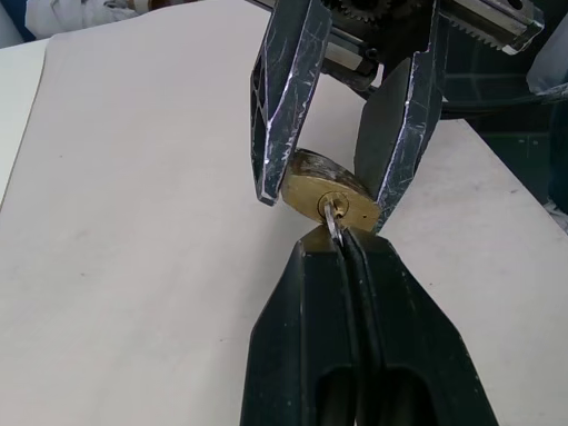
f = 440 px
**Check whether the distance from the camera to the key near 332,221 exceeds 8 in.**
Nope.

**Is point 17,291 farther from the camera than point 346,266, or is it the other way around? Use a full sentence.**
Of point 17,291 and point 346,266, the one with the larger depth is point 17,291.

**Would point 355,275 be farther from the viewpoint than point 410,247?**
Nope.

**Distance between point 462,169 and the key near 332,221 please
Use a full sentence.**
distance from point 462,169 to the key near 332,221 is roughly 9.6 in

